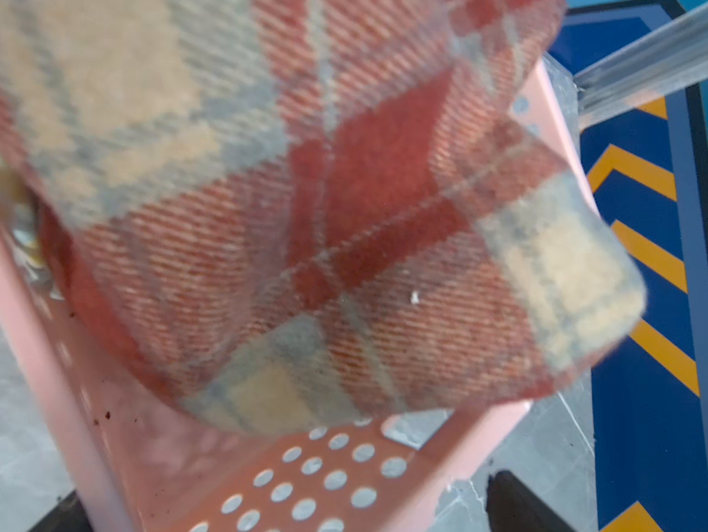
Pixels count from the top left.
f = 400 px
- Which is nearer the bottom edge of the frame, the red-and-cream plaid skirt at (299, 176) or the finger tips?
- the finger tips
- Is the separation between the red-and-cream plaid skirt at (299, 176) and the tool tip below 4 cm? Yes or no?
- no
